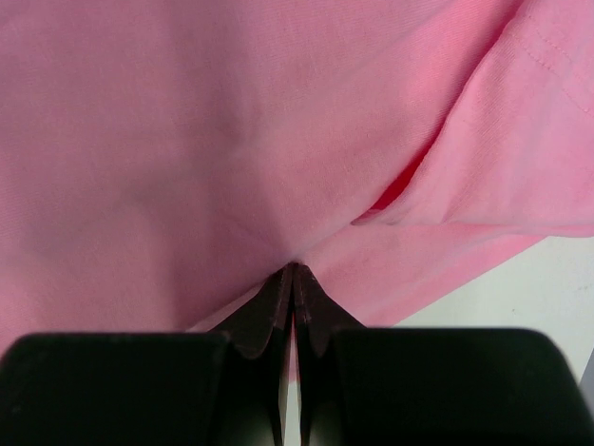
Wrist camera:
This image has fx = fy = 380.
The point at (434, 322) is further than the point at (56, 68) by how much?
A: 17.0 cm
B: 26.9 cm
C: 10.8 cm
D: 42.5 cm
C: 10.8 cm
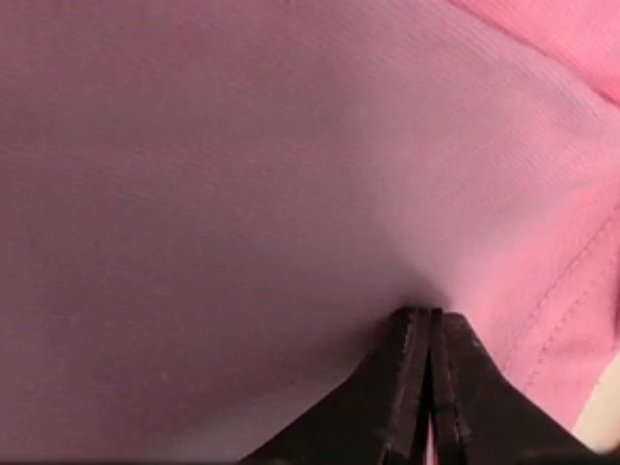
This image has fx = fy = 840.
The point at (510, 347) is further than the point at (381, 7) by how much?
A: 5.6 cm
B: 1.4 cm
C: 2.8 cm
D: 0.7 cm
A: 5.6 cm
